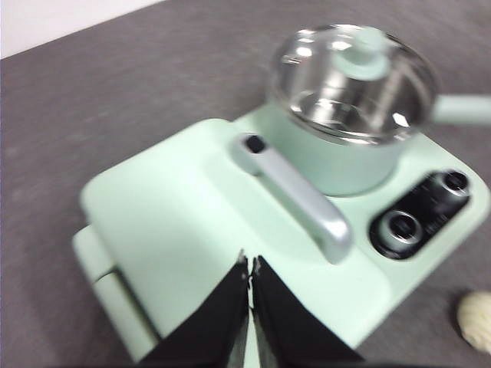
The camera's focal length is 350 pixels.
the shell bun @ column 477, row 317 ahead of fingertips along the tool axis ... 15.5 cm
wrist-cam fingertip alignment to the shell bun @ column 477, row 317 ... right 20.9 cm, then down 15.8 cm
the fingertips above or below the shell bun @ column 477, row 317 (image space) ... above
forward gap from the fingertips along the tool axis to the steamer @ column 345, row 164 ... 19.9 cm
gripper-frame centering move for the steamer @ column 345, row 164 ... right 8.5 cm, then down 2.3 cm
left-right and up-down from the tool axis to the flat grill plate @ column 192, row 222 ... left 5.2 cm, then down 6.7 cm
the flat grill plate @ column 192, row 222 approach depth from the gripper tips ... 16.9 cm
